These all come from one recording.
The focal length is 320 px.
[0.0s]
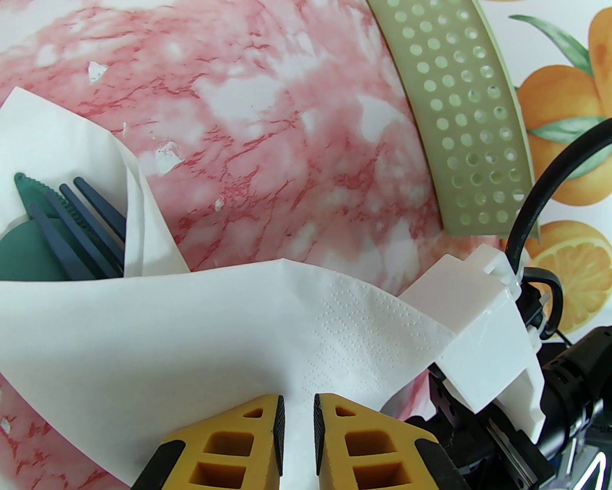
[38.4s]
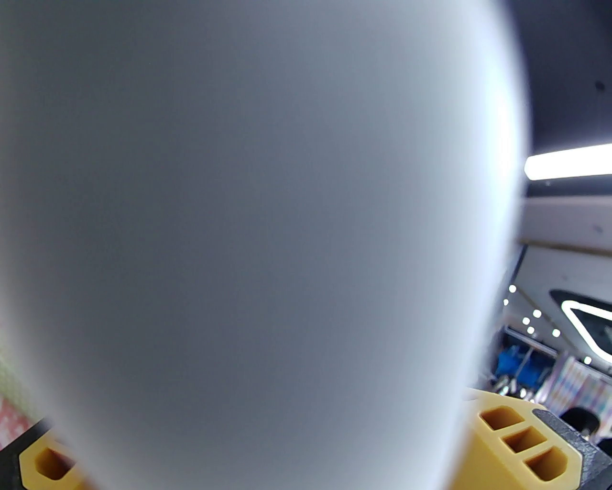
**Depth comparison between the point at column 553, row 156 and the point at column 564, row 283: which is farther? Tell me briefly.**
It's the point at column 564, row 283.

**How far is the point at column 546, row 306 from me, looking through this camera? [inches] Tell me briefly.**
The point at column 546, row 306 sits about 128.3 in away.

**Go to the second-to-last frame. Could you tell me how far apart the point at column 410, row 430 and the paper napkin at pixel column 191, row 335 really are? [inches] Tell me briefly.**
Best guess: 2.3 in.

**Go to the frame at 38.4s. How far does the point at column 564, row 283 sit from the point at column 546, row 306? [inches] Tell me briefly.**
That's roughly 16.1 in.

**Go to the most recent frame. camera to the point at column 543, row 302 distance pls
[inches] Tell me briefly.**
131.8 in or so.

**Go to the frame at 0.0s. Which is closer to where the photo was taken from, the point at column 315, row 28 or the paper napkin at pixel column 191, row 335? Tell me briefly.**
That's the paper napkin at pixel column 191, row 335.

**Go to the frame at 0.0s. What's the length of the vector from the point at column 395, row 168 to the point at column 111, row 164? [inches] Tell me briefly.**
Roughly 6.4 in.

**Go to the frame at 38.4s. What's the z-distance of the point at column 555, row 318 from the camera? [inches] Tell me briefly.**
That's 118.1 in.

